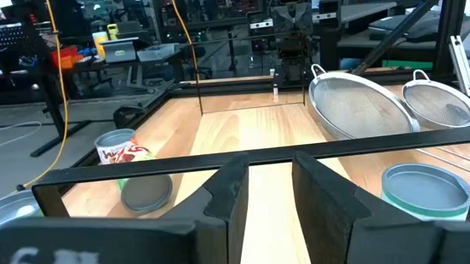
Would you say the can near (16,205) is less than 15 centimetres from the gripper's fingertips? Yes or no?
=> No.
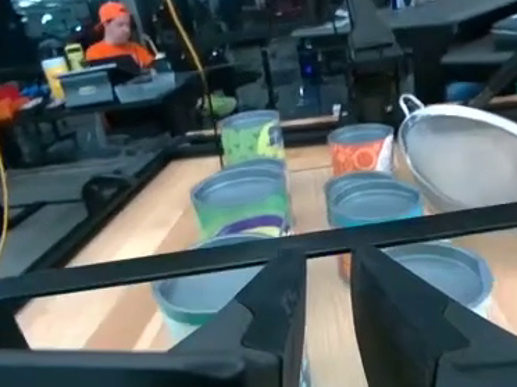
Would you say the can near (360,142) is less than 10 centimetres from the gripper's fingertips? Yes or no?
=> No.
